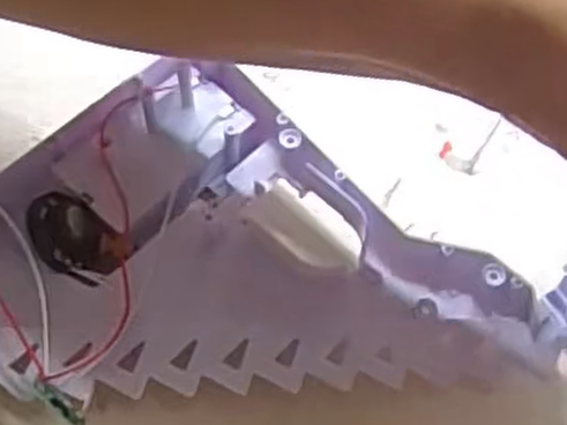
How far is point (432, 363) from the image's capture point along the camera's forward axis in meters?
0.260

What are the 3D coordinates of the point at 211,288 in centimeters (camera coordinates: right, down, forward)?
(-2.2, 2.3, 27.0)

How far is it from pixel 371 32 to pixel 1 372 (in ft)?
0.471

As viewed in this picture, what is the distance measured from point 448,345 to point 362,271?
35 millimetres

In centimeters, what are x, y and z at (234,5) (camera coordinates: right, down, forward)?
(-1.1, -4.9, 20.7)

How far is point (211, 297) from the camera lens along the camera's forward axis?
10.59 inches

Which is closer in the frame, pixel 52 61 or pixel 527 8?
pixel 527 8

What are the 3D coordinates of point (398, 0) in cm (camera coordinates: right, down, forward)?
(2.5, -4.5, 18.5)

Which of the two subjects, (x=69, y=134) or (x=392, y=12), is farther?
(x=69, y=134)

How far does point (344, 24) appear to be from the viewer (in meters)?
0.198

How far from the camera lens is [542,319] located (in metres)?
0.262

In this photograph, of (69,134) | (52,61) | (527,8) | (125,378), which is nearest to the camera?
(527,8)

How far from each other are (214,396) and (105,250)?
5.5 cm

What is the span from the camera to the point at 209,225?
0.916 feet

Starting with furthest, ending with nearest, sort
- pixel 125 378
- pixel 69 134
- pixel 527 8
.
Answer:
1. pixel 69 134
2. pixel 125 378
3. pixel 527 8

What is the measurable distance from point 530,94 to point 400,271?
10.0 cm

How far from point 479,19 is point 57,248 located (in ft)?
0.494

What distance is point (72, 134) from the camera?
283mm

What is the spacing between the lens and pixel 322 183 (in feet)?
0.908

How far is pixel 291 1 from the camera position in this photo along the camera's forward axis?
0.658ft

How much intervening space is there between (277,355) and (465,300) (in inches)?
2.37

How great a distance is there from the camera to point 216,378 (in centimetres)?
25.7
